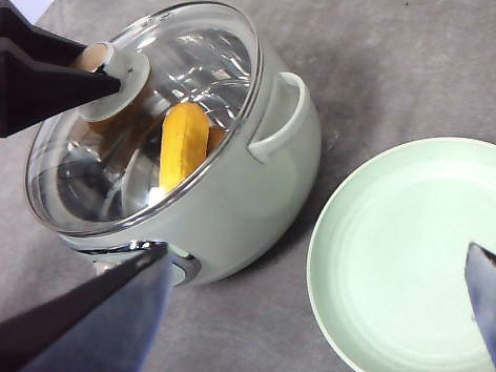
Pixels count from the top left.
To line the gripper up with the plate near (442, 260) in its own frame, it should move 94 mm right and 128 mm down.
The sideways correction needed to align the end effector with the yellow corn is 125 mm left.
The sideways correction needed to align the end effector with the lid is 98 mm left.
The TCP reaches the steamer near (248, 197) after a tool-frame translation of 55 mm left, 82 mm down and 224 mm forward.
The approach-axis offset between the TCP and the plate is 207 mm.
